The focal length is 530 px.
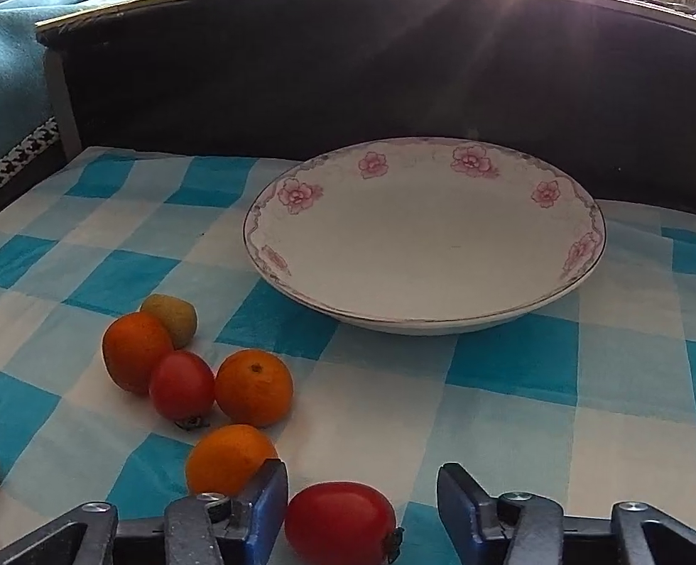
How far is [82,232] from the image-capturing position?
1.085 feet

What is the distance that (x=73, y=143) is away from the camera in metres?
0.44

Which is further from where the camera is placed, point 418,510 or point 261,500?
point 418,510

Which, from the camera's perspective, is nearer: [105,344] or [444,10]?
[105,344]

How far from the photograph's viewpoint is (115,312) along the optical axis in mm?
259

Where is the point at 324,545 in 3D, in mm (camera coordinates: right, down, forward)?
(-7, 73, 135)

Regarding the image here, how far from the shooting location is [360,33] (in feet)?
0.96

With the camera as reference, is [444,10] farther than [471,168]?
No

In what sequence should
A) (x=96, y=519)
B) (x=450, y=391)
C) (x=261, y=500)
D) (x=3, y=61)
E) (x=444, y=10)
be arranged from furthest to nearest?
(x=3, y=61), (x=444, y=10), (x=450, y=391), (x=261, y=500), (x=96, y=519)

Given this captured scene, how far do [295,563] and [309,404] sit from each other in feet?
0.22

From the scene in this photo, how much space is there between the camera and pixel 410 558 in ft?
0.48

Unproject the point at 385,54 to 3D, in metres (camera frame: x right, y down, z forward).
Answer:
(0.021, -0.138, 0.297)

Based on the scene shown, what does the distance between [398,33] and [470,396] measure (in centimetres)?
21.1

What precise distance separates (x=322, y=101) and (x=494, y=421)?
0.773 feet

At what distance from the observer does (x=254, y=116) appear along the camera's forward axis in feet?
1.17

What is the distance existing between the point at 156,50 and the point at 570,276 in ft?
1.05

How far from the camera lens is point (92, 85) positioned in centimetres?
39.2

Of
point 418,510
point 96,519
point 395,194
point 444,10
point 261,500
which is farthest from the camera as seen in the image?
point 395,194

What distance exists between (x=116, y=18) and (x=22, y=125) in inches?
5.44

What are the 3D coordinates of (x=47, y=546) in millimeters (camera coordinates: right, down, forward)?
(-50, 41, 68)

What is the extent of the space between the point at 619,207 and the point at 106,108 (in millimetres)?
401

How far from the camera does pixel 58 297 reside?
0.900ft

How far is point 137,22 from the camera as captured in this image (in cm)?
33.2
